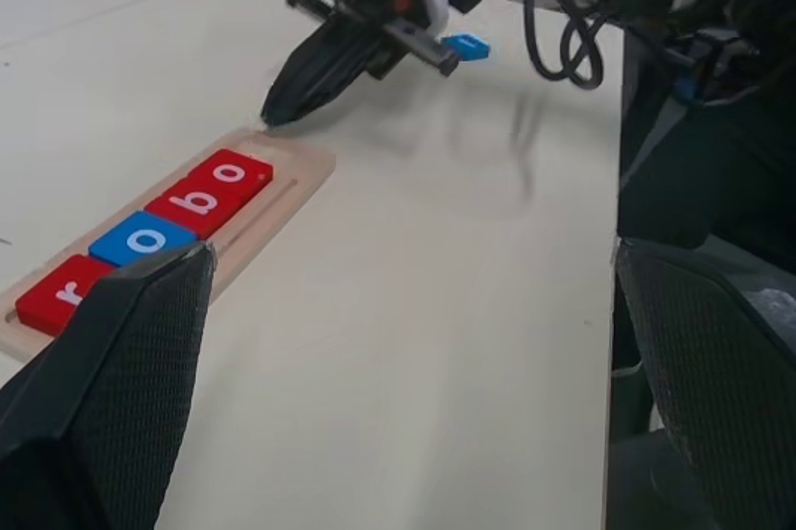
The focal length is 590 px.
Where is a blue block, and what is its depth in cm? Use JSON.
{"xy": [145, 233], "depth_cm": 21.6}
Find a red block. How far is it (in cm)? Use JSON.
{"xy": [45, 308], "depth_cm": 17.8}
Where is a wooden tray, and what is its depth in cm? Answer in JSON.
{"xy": [300, 166], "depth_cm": 29.0}
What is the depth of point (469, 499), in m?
0.163
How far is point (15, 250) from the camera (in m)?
0.219
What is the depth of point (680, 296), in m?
0.084
